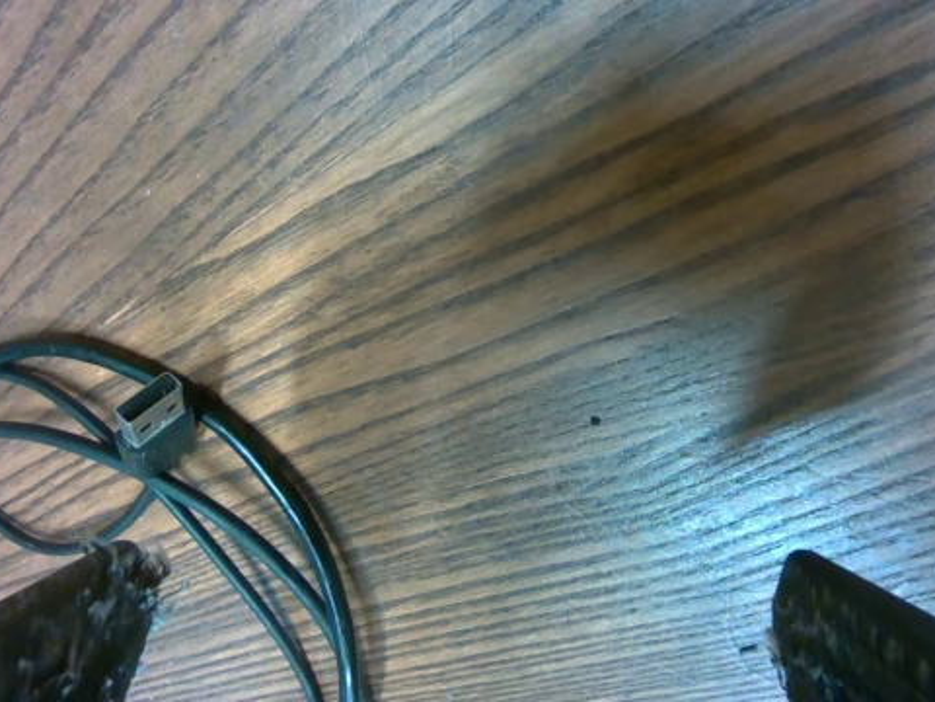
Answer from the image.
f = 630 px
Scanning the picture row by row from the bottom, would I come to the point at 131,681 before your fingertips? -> yes
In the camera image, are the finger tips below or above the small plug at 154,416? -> below
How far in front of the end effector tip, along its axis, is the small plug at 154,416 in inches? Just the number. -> 1.9
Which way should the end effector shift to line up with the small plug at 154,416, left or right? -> left
